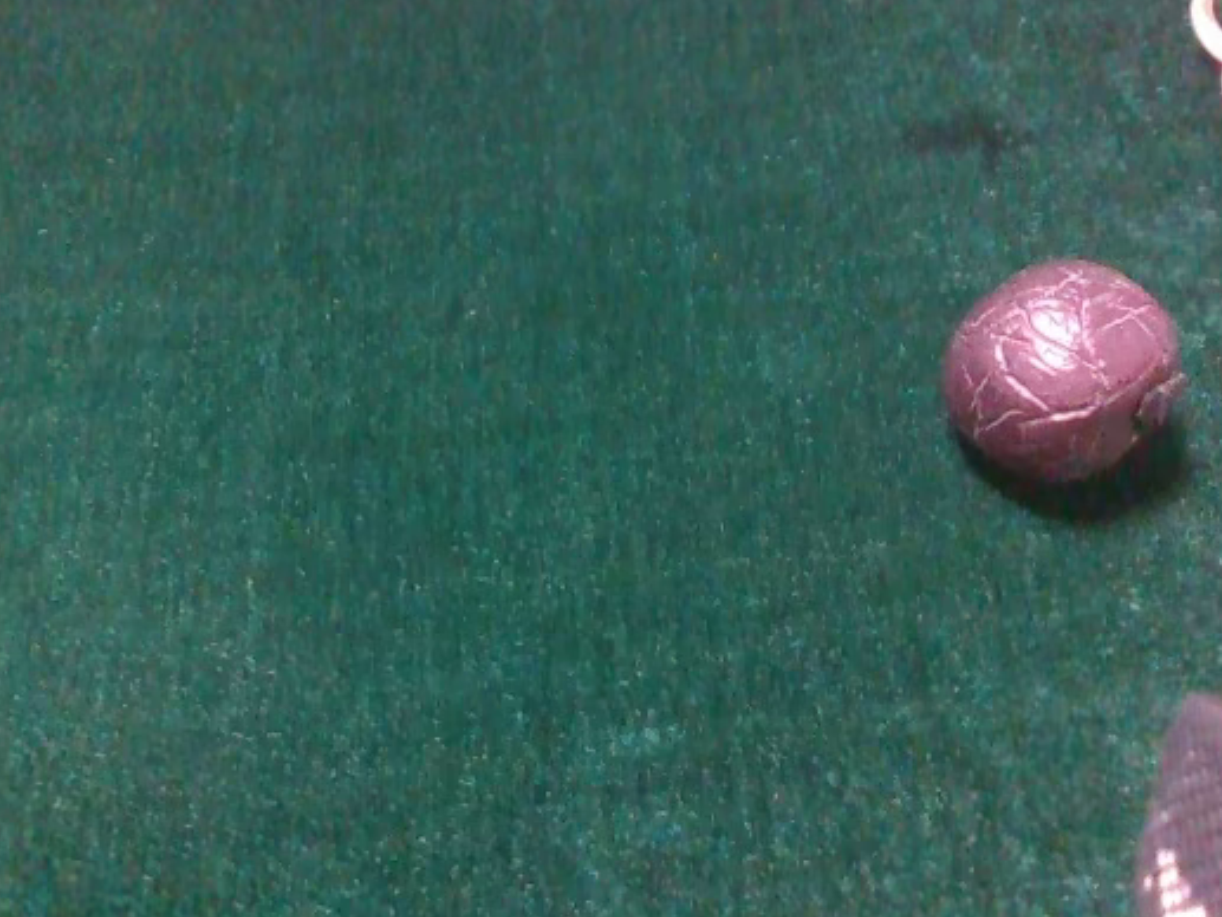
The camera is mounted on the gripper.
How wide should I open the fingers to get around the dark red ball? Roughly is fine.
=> Somewhere near 6 centimetres.
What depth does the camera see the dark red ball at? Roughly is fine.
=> Roughly 38 centimetres.
